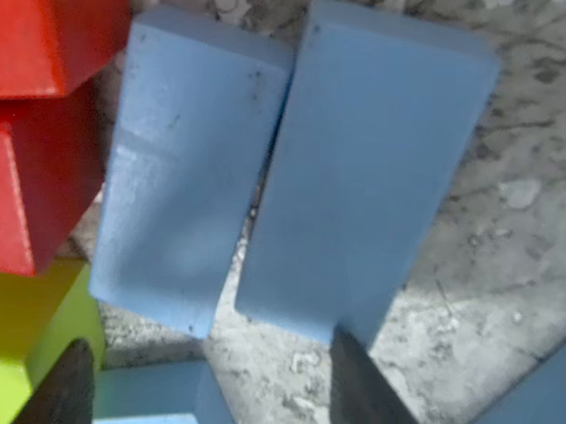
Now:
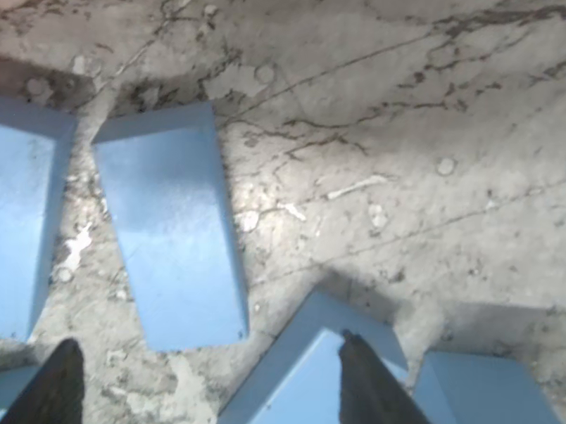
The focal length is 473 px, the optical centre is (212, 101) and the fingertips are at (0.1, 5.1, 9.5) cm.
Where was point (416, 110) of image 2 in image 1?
out of view
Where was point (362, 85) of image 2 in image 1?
out of view
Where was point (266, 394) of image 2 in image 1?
out of view
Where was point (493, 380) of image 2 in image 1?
out of view
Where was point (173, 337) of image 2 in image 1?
[384, 344]
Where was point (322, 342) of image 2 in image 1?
out of view
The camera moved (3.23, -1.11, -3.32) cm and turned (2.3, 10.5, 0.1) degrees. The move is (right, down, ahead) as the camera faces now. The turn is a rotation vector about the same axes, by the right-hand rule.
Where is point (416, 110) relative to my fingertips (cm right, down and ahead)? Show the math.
In image 1: out of view, so can't triangulate
Estimated depth ≈ 12.1 cm
Right of the camera = (x − centre x) × depth / focal length = (416 − 212) × 12.1 / 473 = 5.2 cm
Down from the camera = (y − centre y) × depth / focal length = (110 − 101) × 12.1 / 473 = 0.2 cm
Offset = (right, down, depth) − fingertips = (5.2, 0.2, 12.1) − (0.1, 5.1, 9.5) = (5.1, -4.9, 2.6) cm
If I closed now, would that point be between the fingertips? no
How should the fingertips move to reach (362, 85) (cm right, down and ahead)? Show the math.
In image 1: out of view, so can't triangulate
Estimated depth ≈ 11.9 cm
Right of the camera = (x − centre x) × depth / focal length = (362 − 212) × 11.9 / 473 = 3.8 cm
Down from the camera = (y − centre y) × depth / focal length = (85 − 101) × 11.9 / 473 = -0.4 cm
Offset = (right, down, depth) − fingertips = (3.8, -0.4, 11.9) − (0.1, 5.1, 9.5) = (3.7, -5.5, 2.4) cm
If I closed now, would that point be between the fingertips? no
